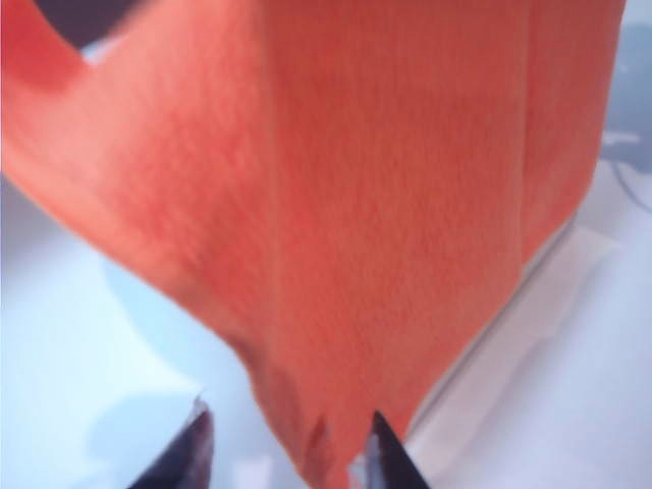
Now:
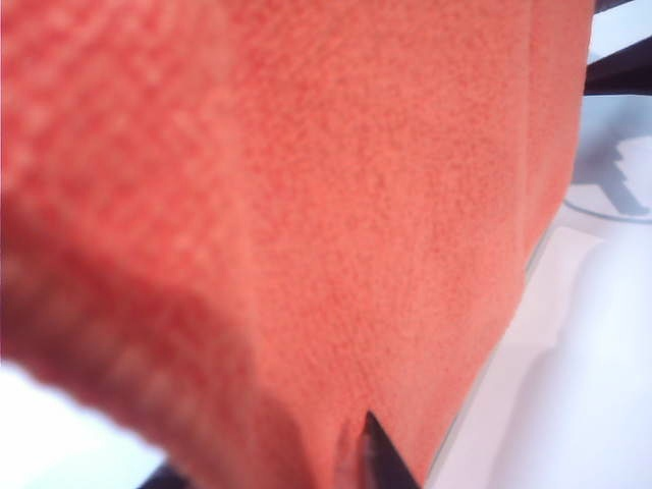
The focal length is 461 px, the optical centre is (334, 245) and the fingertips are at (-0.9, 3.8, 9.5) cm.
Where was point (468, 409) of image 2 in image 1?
[463, 373]
